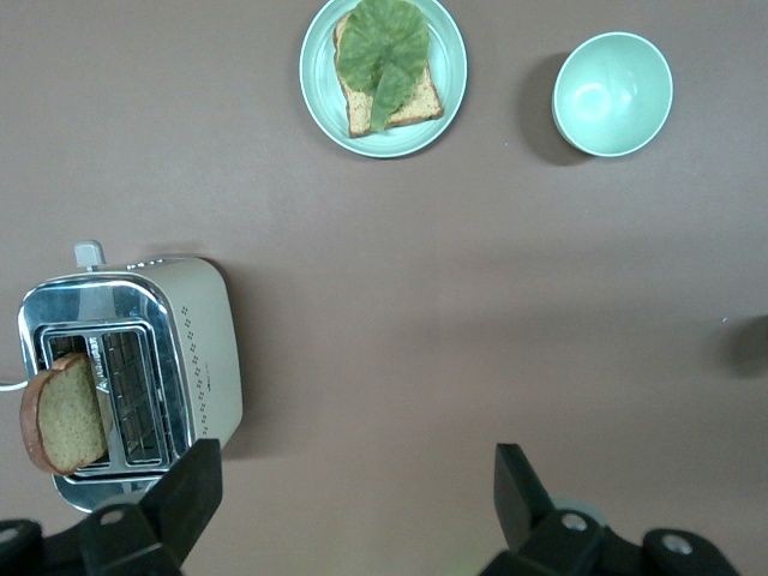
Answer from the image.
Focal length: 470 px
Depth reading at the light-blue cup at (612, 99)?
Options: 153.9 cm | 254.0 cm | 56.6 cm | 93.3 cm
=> 56.6 cm
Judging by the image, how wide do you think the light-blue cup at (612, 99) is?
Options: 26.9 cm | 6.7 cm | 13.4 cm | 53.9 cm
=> 13.4 cm
